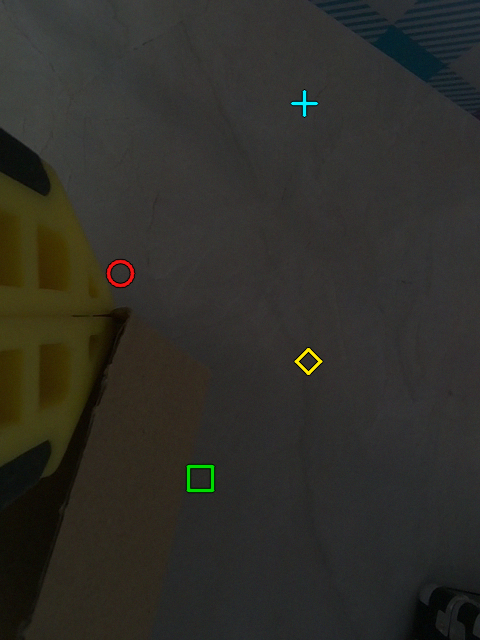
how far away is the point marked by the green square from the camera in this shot 250 millimetres
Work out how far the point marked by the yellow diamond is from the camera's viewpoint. 298 millimetres
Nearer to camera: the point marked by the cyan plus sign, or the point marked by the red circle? the point marked by the red circle
